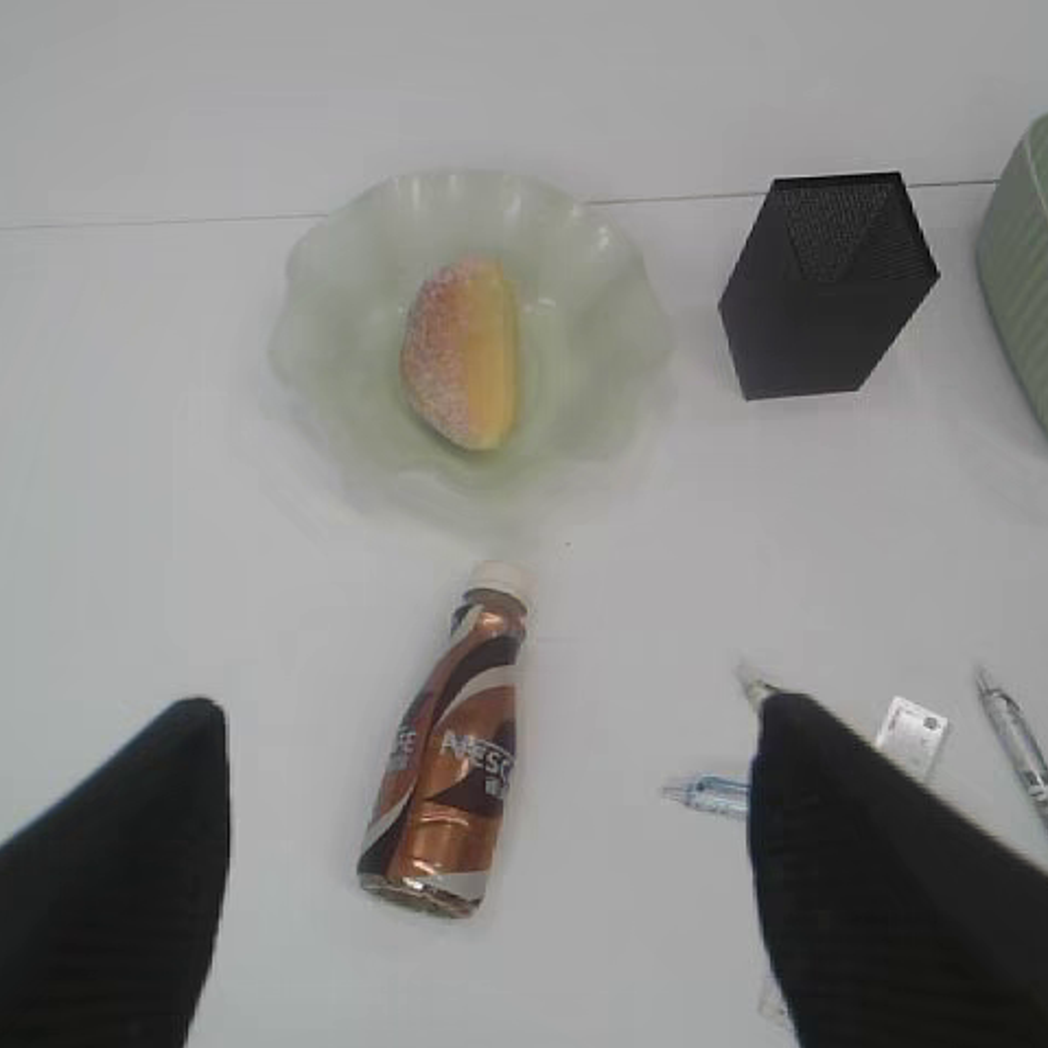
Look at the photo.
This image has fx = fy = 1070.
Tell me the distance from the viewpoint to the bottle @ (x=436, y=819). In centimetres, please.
46.3

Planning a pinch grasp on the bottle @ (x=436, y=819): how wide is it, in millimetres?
55

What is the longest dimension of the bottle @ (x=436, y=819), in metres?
0.165

